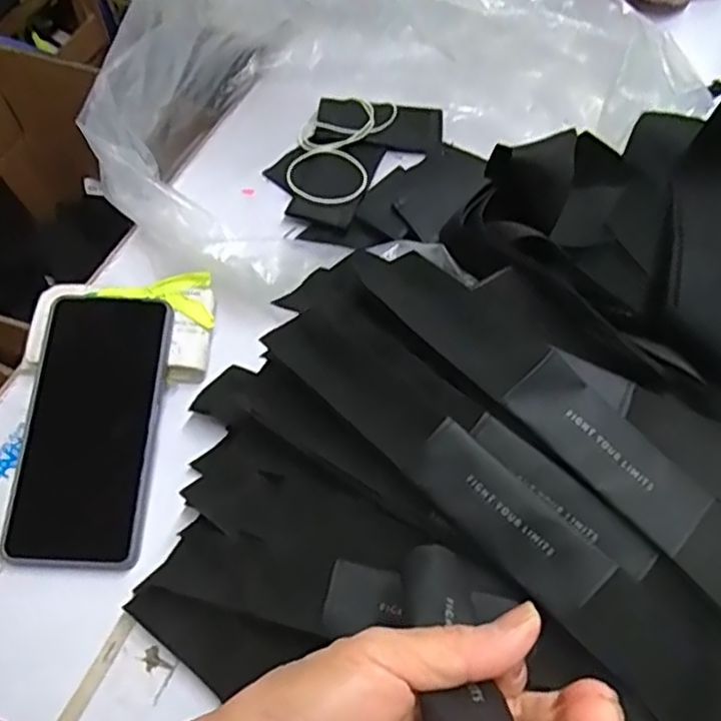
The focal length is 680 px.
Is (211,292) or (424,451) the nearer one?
(424,451)

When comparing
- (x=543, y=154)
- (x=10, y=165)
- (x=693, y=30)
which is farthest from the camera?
(x=10, y=165)

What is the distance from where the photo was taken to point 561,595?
319 millimetres

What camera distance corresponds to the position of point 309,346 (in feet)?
1.187

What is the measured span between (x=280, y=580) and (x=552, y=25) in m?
0.384

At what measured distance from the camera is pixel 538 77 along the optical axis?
1.692 ft

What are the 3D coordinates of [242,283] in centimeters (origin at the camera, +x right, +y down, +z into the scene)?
(-7.8, -5.1, 45.1)

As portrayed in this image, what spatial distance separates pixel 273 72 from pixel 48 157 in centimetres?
65.4

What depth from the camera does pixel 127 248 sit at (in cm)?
50.7

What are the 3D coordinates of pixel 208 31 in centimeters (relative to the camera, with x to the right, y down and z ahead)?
(-11.0, -23.8, 49.3)

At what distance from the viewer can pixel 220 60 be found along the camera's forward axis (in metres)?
0.545

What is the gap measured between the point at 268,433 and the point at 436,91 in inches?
14.33

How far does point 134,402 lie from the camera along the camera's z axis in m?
0.413

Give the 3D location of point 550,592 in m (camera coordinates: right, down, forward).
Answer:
(0.089, 0.109, 0.320)

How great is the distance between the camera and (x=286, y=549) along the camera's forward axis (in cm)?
36.1

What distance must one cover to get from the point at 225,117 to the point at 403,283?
0.980 ft

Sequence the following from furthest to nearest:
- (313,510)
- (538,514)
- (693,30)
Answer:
(693,30) → (313,510) → (538,514)

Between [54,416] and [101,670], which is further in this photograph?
[54,416]

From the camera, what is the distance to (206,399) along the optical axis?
42.4cm

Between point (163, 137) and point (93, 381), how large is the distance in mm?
220

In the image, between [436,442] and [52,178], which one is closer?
[436,442]

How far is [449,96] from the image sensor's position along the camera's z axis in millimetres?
589

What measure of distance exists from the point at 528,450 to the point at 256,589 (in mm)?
159
